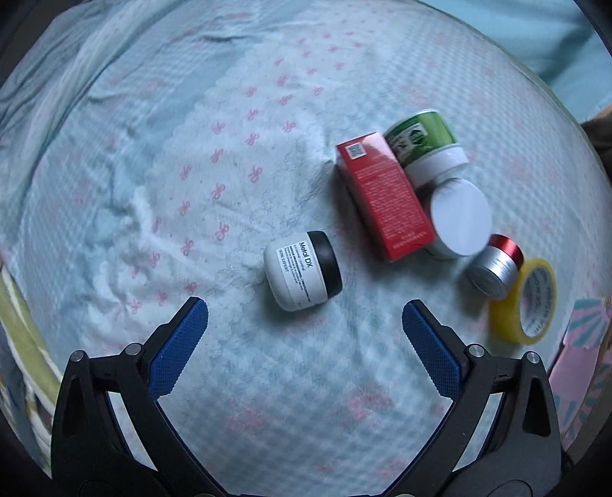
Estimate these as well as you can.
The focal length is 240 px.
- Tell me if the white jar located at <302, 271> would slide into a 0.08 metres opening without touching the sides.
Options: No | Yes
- Yes
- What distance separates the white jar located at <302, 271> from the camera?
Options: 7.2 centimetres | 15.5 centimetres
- 15.5 centimetres
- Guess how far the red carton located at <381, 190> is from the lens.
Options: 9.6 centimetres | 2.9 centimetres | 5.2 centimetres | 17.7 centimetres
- 17.7 centimetres
